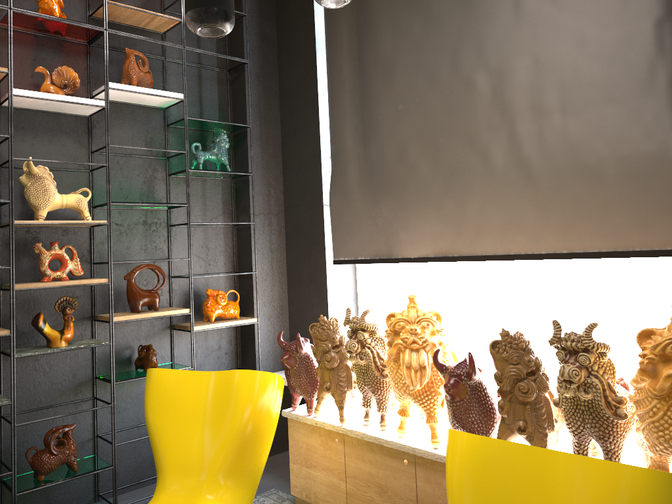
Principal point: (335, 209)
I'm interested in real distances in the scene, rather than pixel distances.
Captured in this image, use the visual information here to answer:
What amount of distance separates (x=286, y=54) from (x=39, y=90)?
1686mm

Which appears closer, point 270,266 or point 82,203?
point 82,203

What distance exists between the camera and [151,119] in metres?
3.81

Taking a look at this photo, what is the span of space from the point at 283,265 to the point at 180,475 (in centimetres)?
189

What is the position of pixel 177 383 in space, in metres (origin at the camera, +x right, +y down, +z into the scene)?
(-0.72, 0.79, 2.64)

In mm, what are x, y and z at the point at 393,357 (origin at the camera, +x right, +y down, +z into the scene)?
(249, 640, 2519)

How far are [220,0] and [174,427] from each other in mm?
1920

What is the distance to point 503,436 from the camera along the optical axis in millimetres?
2216

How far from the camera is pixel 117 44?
3.70 metres

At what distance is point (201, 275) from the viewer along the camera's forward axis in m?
3.66

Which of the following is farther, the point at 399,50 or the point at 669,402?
the point at 399,50

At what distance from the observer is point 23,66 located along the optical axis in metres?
3.31

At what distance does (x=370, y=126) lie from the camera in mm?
3600

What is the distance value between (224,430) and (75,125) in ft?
6.79

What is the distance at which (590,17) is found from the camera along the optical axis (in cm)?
262

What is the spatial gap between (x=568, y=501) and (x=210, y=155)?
3.08 metres

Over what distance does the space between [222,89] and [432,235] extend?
1945 mm

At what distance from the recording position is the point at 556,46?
8.98 feet

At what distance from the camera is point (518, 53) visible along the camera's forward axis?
113 inches

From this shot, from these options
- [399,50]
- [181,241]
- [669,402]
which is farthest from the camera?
[181,241]

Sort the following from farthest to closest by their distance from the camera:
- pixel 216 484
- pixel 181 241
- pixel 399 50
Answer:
pixel 181 241 → pixel 399 50 → pixel 216 484

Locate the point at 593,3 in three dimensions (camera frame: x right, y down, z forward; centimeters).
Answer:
(116, -93, 261)

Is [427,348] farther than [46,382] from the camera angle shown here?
No
